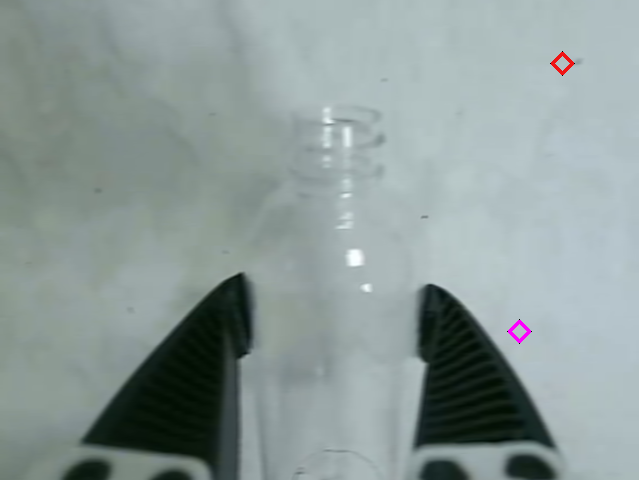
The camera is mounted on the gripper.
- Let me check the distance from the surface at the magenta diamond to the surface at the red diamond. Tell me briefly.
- Roughly 8.8 cm in a straight line.
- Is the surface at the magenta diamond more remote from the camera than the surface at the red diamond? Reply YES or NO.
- YES
